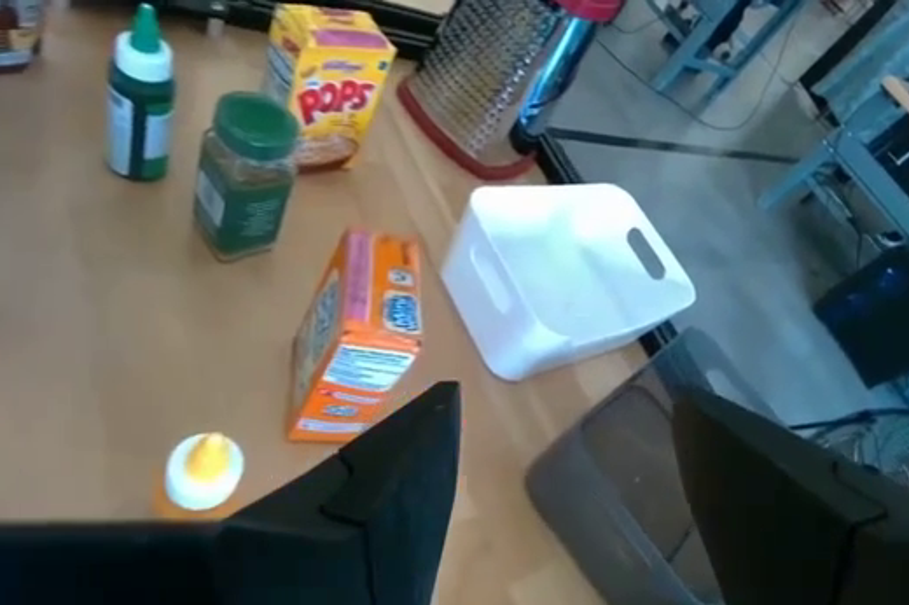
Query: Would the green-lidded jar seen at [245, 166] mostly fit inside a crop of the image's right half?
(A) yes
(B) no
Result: B
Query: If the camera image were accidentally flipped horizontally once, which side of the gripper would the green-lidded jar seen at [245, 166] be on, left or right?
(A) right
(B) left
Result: A
